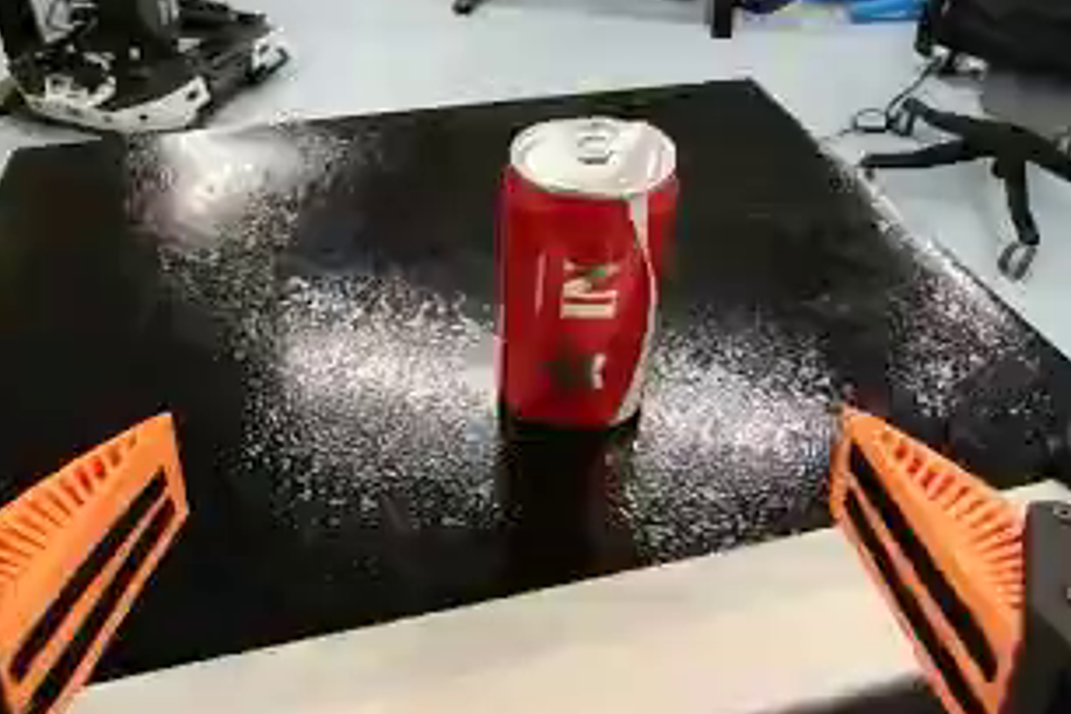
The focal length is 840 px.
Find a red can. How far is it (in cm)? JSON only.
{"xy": [586, 218], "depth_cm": 25.8}
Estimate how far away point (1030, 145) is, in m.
1.854
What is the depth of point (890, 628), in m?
0.254
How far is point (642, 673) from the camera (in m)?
0.244
